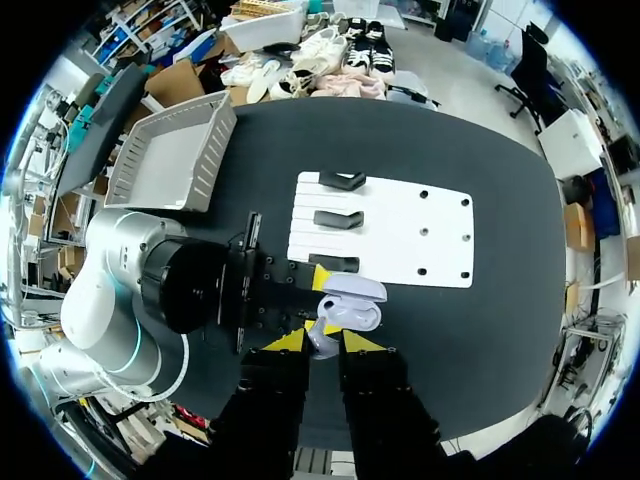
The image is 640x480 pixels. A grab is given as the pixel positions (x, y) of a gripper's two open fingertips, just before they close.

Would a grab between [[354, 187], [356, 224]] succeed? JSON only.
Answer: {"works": false, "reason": "finger_hits_object"}

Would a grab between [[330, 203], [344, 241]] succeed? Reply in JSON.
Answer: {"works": true}

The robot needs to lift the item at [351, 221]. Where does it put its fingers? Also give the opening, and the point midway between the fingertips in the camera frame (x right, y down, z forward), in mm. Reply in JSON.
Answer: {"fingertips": [[338, 237], [339, 209]], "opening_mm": 41, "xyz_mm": [21, -40, 301]}

